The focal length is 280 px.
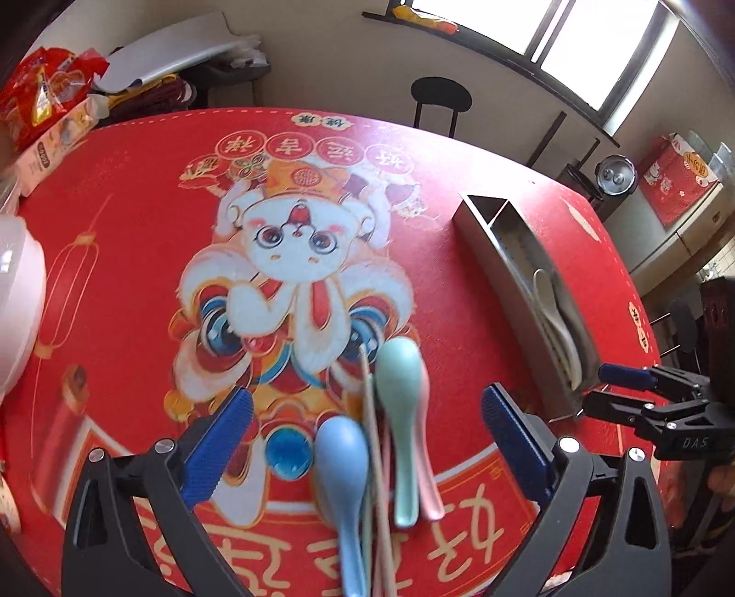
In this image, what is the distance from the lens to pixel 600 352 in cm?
30.2

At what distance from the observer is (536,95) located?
2.820ft

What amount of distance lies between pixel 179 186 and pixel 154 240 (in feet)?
0.290

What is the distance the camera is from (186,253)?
23.1 cm

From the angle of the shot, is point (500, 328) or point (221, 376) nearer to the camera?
point (221, 376)

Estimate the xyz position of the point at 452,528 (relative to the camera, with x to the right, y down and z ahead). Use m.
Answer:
(0.070, 0.180, 0.168)

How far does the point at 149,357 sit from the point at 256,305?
0.346ft

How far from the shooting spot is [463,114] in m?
1.017

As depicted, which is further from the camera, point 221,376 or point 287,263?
point 287,263

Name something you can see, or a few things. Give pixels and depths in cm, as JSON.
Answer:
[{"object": "green spoon", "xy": [400, 395], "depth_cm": 19.7}, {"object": "blue spoon", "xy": [342, 464], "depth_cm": 16.7}, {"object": "thin chopstick", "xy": [375, 441], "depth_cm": 18.4}, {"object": "pink spoon", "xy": [430, 496], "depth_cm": 17.1}, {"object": "black stool", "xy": [441, 99], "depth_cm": 75.2}]

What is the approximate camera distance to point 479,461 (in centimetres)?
20.2

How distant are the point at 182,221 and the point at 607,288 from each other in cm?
66.4

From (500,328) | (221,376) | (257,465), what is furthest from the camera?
(500,328)

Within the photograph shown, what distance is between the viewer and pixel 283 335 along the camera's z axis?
0.719 ft

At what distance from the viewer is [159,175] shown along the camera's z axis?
0.887ft

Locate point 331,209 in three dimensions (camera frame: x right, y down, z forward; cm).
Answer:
(-3.7, -10.6, 29.8)

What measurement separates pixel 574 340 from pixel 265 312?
34.0 centimetres

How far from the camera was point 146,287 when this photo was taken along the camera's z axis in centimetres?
20.5
